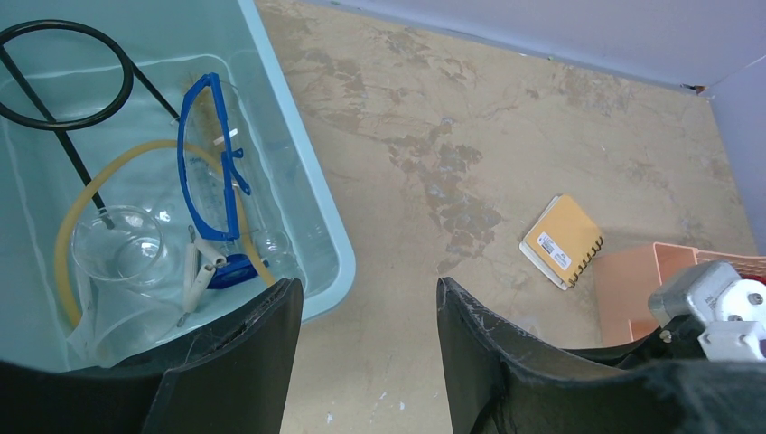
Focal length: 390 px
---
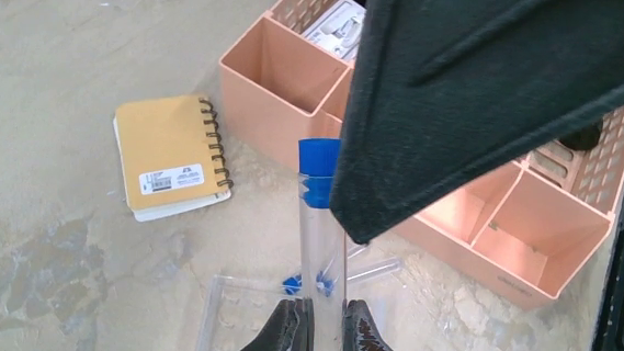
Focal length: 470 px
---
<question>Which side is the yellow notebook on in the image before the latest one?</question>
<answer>right</answer>
